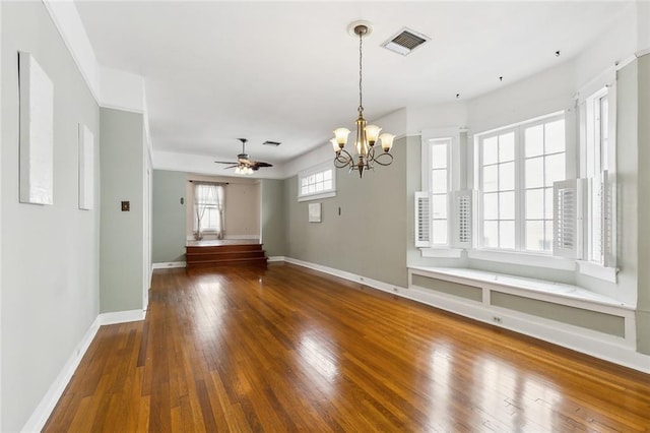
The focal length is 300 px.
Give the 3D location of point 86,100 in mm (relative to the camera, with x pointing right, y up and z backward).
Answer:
(-2350, 1148, -2986)

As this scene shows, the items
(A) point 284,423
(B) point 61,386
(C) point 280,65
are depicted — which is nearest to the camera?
(A) point 284,423

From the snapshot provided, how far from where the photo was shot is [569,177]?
135 inches

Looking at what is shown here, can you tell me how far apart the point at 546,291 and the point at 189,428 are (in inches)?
135

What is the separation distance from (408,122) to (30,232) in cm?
463

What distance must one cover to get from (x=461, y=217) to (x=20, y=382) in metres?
4.73

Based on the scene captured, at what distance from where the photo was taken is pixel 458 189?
457cm

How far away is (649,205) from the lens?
2.48 meters

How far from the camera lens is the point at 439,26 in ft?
9.31

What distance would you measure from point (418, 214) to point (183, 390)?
3.80m

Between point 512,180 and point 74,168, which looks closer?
point 74,168

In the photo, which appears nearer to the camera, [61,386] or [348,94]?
[61,386]

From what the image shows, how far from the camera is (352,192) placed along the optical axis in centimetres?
620

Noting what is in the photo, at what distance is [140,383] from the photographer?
7.57ft

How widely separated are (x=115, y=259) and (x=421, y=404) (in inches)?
142

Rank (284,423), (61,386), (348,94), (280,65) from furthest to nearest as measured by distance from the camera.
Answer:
1. (348,94)
2. (280,65)
3. (61,386)
4. (284,423)

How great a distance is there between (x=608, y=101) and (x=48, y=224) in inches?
187

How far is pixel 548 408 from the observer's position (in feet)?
6.61

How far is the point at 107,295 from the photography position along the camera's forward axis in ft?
11.7

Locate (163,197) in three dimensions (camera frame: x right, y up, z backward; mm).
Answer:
(-4224, 490, -7891)

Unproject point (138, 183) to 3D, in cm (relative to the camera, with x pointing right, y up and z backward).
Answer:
(-229, 41, -372)

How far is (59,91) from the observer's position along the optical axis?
2215 millimetres

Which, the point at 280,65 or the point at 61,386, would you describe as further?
the point at 280,65
